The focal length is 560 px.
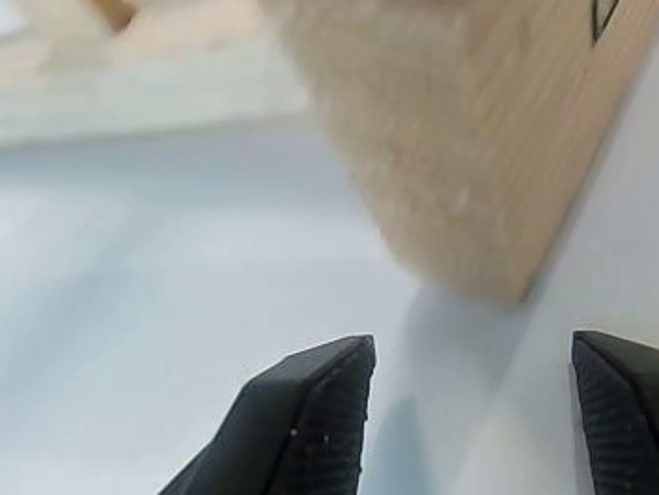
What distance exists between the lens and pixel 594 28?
0.100 meters

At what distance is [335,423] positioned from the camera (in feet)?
0.251

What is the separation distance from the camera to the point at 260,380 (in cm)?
7.7

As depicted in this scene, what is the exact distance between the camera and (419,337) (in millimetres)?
112

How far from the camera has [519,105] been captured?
0.081 metres

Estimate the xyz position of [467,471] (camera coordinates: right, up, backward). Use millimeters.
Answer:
(23, -39, -93)

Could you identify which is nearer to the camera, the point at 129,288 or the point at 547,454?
the point at 547,454

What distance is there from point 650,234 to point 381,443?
0.068 meters

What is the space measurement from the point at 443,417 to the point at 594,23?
7.7 cm

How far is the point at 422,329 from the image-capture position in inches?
4.43

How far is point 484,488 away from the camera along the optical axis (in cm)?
9.0

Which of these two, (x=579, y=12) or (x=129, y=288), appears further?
(x=129, y=288)

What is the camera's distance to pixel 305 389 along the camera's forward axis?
7.3 cm

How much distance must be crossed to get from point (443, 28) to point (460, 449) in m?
0.068

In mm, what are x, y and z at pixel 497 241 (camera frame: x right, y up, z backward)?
(28, 1, -93)

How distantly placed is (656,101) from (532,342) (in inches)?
2.65

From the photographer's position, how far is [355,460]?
83 millimetres

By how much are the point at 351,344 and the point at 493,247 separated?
3.0cm

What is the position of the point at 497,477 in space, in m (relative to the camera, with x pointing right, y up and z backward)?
(0.028, -0.039, -0.090)
